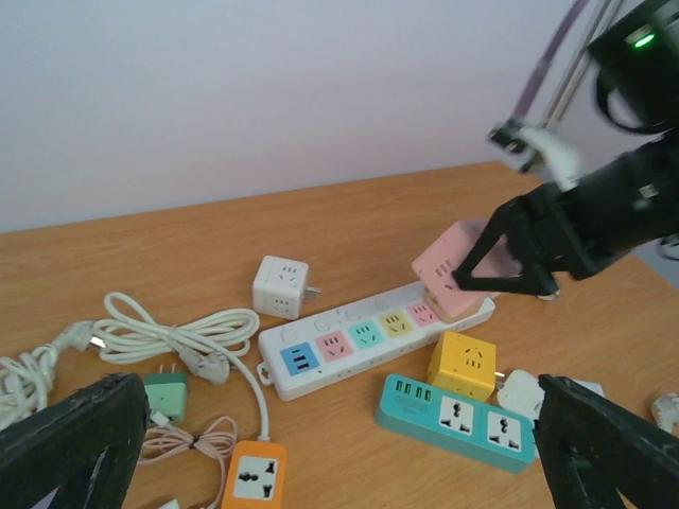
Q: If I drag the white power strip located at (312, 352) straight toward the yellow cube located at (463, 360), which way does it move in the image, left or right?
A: right
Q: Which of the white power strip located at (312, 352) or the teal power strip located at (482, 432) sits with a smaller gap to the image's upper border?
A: the white power strip
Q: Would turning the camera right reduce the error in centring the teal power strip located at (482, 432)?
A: yes
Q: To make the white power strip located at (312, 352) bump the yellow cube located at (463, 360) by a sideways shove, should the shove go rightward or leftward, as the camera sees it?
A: rightward
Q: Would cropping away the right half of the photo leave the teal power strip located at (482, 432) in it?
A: no
